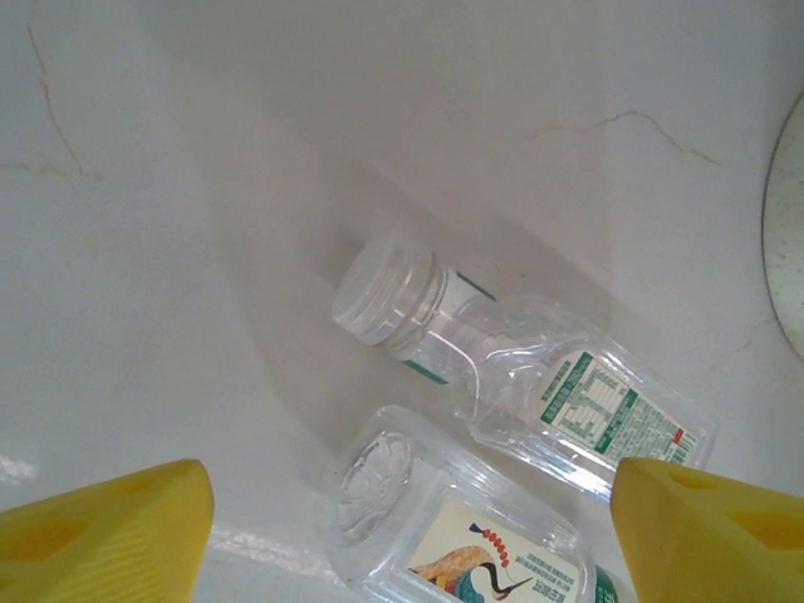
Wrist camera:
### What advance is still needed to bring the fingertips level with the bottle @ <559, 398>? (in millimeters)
72mm

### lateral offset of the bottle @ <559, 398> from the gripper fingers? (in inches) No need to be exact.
Right: 2in

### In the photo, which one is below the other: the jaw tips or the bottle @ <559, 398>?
The jaw tips

